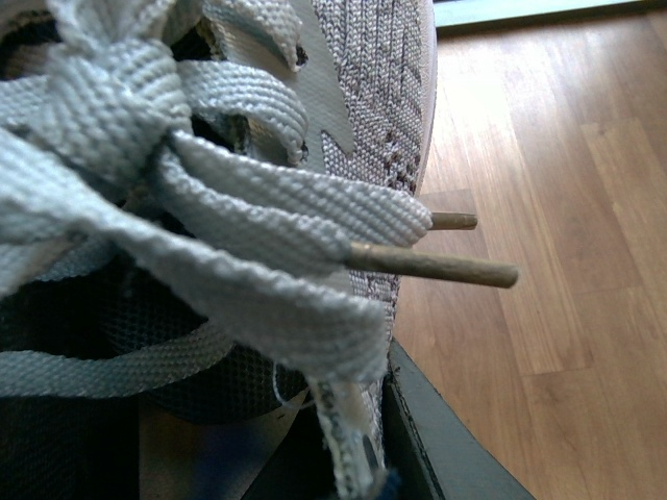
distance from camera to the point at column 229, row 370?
3.2 inches
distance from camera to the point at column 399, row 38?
4.0 inches
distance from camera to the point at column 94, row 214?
2.3 inches
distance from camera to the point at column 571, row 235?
24.0 inches
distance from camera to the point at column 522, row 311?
22.7 inches
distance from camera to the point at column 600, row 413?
20.5 inches
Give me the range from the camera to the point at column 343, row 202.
2.6 inches
